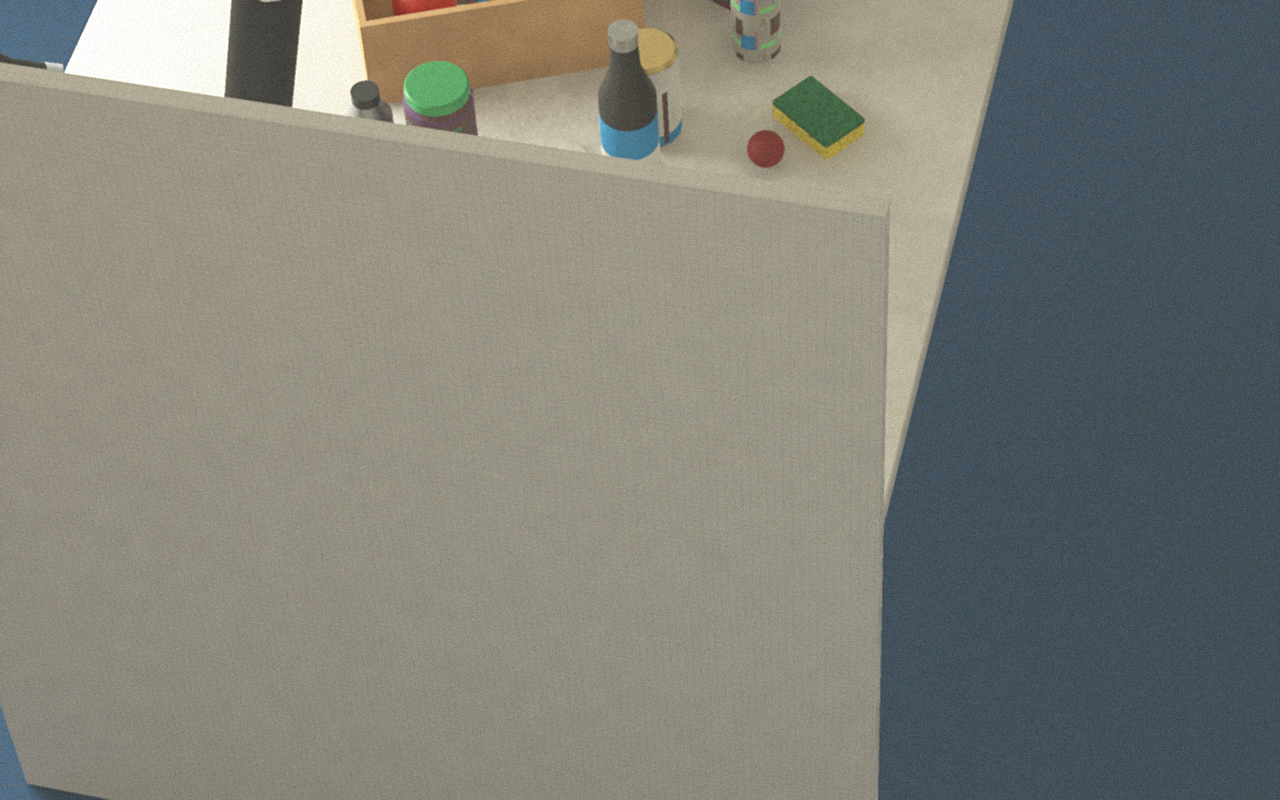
The ball at (x=765, y=148) — depth, in m? Roughly is fine. Tell me briefly.
=> Approximately 3.7 m.
What's the camera depth reading for the sponge at (x=818, y=117), in m? Roughly is fine. Tell me briefly.
=> Its depth is about 3.7 m.
Which would the camera see as farther away: point (x=1260, y=534) or point (x=861, y=591)? Tell me briefly.
=> I'd go with point (x=1260, y=534).
What's the as-the-crow-flies distance from the bottle at (x=628, y=100) to the ball at (x=765, y=148), in m? Roughly is fine. Tell me briefly.
=> 0.2 m or so.
